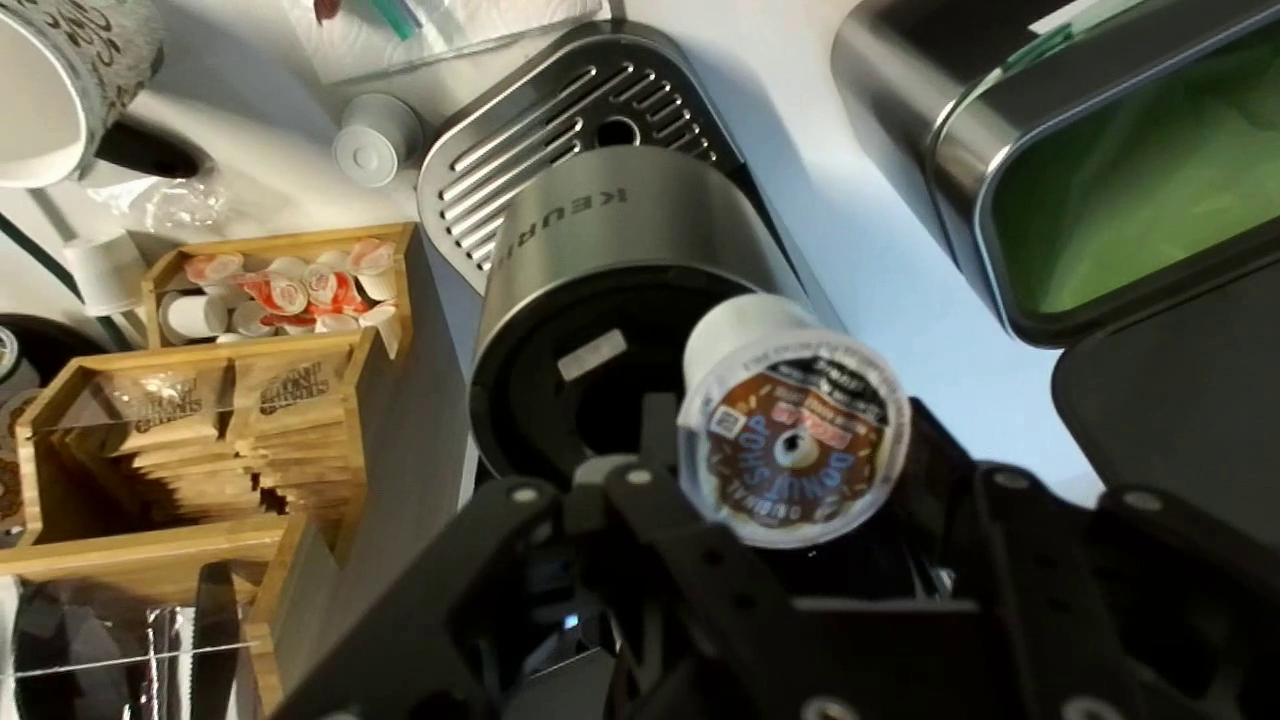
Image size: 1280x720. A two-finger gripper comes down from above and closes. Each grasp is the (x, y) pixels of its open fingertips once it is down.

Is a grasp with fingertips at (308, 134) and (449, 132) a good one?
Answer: Yes

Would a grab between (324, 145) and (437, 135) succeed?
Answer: Yes

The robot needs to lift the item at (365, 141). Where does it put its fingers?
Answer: [[329, 105], [429, 163]]

